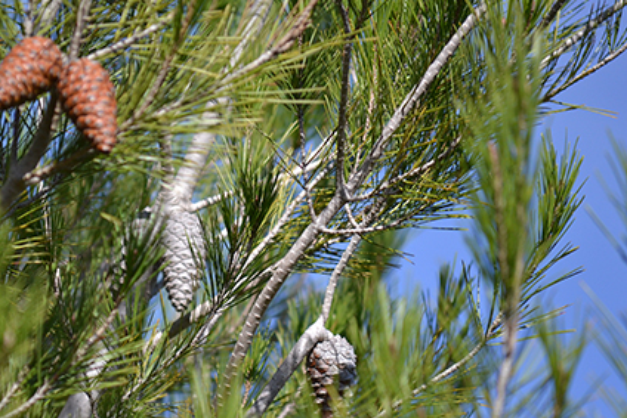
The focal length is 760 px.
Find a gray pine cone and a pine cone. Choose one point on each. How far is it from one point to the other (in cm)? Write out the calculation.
Gray pine cone: pixel (182, 256), depth ≈ 61.8 cm
Pine cone: pixel (330, 371), depth ≈ 55.5 cm
Difference across the image ≈ 13.7 cm
Depth difference = 61.8 − 55.5 = 6.3 cm
Distance = √(difference across the image² + depth difference²) = √(13.7² + 6.3²) = 15.1 cm
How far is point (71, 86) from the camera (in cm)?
35.8
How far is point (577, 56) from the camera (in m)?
0.534
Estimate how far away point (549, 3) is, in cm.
48.2
